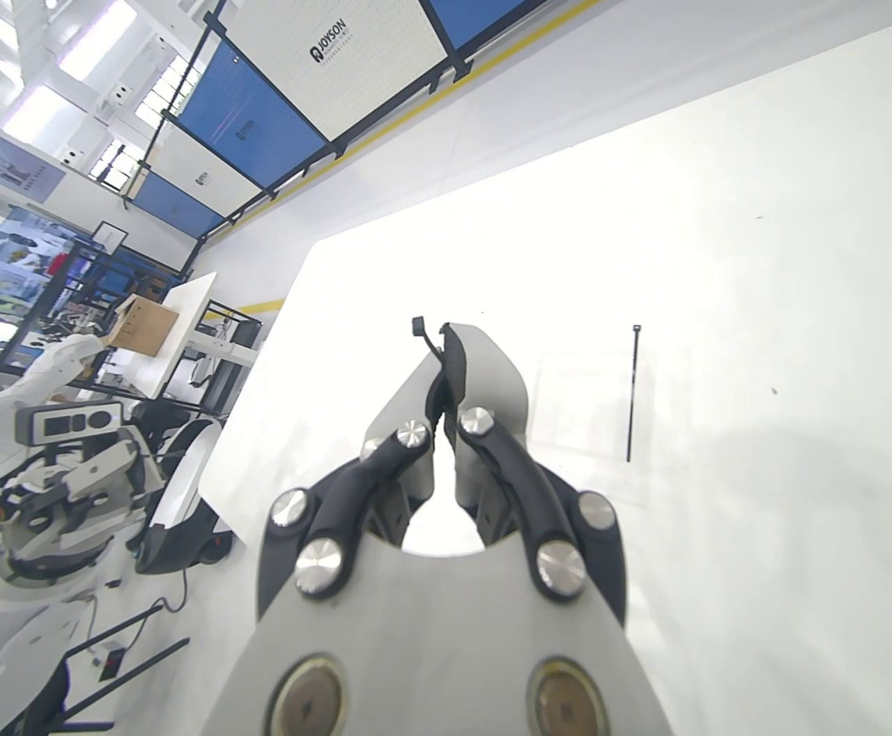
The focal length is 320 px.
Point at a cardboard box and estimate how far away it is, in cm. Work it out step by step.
Pixel: (143, 323)
Opposite edges: (130, 350), (152, 301)
Apparent span = √((152 - 130)² + (350 - 301)²) = 54 px
Real span ≈ 23.5 cm
Depth = focal length × real span / apparent span = 320 × 23.5 / 54 = 139.3 cm
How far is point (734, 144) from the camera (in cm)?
27.2
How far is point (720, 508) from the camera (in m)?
0.195
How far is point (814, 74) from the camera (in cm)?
25.6
